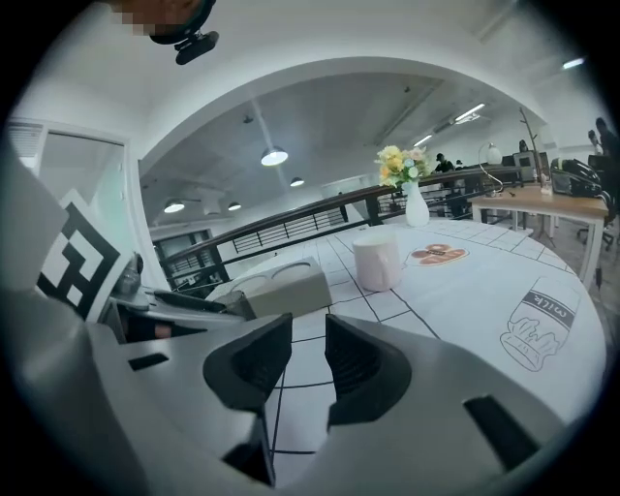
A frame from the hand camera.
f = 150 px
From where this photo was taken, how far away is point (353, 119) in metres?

3.20 meters

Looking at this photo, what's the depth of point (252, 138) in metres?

2.93 meters

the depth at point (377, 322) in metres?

0.18 meters

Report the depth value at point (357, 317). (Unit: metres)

0.20 meters

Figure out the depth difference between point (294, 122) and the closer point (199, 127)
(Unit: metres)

1.88 meters

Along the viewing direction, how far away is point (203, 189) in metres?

3.94 meters

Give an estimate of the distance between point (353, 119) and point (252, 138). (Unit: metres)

2.71 meters

